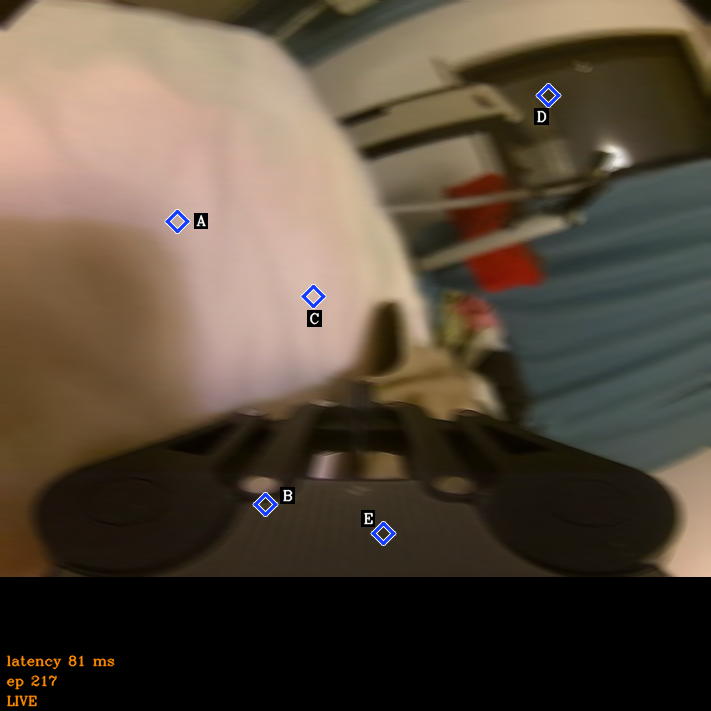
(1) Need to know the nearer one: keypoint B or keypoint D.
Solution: keypoint B
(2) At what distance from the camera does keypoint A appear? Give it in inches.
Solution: 4.9 inches
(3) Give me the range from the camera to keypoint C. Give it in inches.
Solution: 7.7 inches
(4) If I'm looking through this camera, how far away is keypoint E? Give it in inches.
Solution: 1.9 inches
